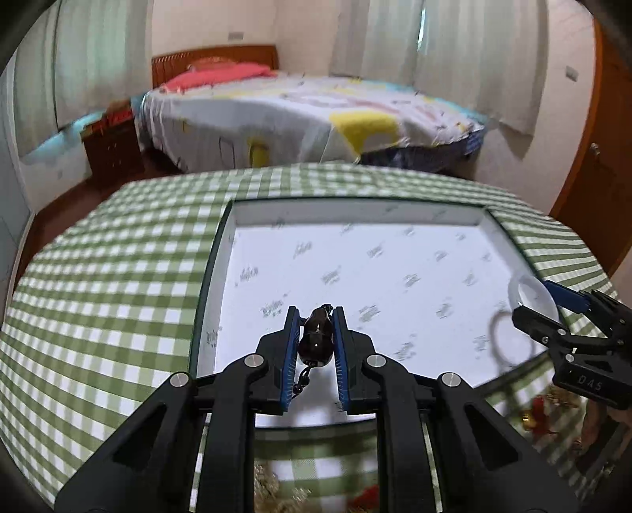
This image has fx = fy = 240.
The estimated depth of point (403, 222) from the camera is 27.7cm.
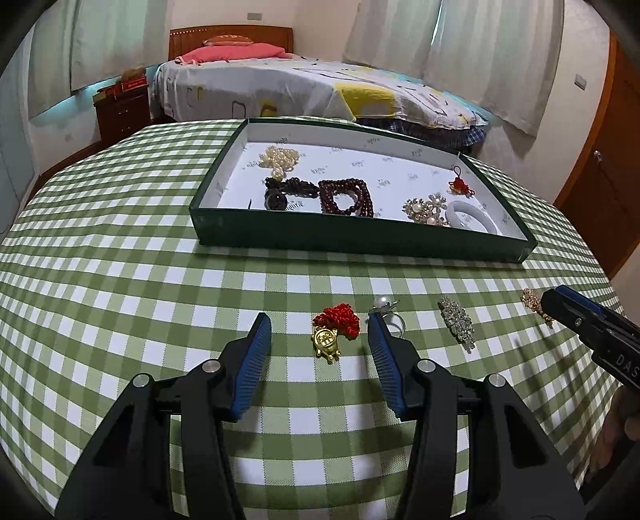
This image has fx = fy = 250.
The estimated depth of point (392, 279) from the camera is 17.3cm.
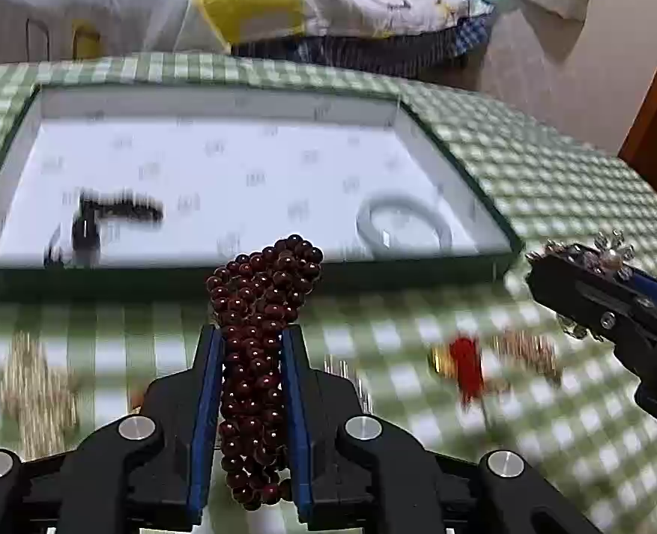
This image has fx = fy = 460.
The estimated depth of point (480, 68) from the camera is 164.7cm.
